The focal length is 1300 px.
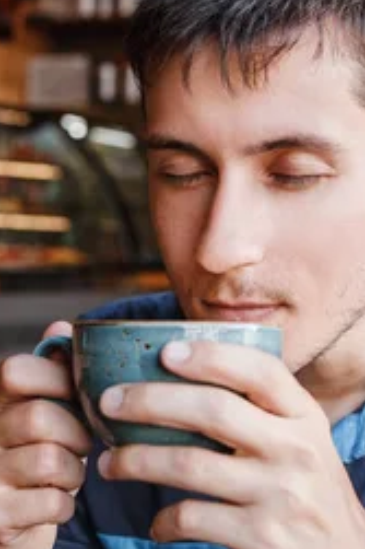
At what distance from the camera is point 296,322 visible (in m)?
1.15

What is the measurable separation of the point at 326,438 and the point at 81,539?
62 cm

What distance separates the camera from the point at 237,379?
2.72 ft

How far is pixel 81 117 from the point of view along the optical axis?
5458 mm

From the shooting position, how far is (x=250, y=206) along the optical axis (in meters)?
1.12

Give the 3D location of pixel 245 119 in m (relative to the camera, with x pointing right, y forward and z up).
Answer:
(0.06, 1.13, 0.14)

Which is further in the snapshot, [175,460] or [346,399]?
[346,399]

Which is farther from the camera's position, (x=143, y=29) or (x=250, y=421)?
(x=143, y=29)

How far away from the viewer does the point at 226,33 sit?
116 centimetres

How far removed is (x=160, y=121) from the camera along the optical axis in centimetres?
118

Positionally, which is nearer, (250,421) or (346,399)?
(250,421)

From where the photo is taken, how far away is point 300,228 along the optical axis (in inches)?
44.8

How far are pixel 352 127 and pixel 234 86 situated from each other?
0.12 meters

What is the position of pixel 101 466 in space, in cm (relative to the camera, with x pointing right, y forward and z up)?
(-5, 87, -13)

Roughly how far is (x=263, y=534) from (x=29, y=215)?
15.6 ft

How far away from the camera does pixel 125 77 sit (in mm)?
6591

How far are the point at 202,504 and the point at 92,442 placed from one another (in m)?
0.17

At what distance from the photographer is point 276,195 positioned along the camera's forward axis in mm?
1140

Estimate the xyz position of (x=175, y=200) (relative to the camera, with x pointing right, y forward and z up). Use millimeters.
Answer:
(-6, 1173, 67)

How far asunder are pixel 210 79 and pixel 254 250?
0.17 metres

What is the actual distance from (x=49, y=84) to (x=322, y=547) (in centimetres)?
604
